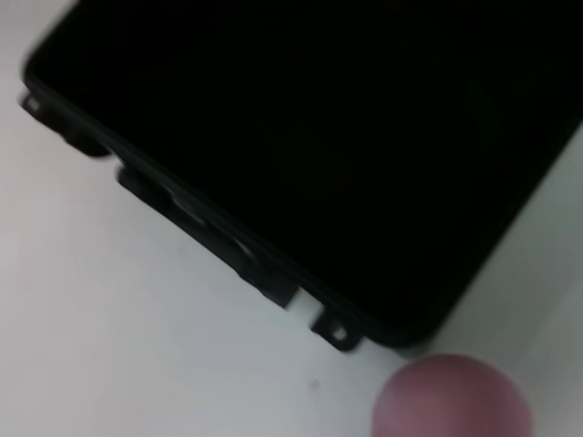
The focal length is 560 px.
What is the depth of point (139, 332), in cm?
35.1
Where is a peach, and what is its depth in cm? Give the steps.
Position in the image: (451, 400)
Opposite edges: (379, 395), (522, 395)
Apparent size = 522 - 379 = 143 px
Physical size ~ 6.8 cm
Distance from the camera = focal length * physical size / apparent size = 560 * 6.8 / 143 = 26.6 cm
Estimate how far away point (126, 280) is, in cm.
36.7
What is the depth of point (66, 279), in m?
0.383
